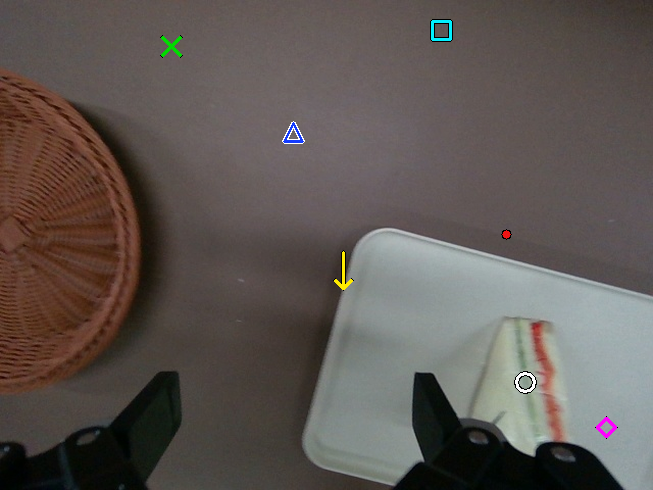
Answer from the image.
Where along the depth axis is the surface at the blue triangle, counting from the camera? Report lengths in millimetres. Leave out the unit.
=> 376
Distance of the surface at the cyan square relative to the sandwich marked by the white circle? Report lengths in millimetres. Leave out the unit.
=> 322
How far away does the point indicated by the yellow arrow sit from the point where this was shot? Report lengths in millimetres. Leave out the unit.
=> 398
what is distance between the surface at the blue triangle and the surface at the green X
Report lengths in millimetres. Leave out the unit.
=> 138
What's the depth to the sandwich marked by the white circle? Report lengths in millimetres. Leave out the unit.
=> 340
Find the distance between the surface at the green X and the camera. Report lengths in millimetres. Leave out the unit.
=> 368
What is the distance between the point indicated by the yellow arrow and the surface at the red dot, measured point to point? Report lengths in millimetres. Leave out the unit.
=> 168
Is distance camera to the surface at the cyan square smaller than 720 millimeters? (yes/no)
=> yes
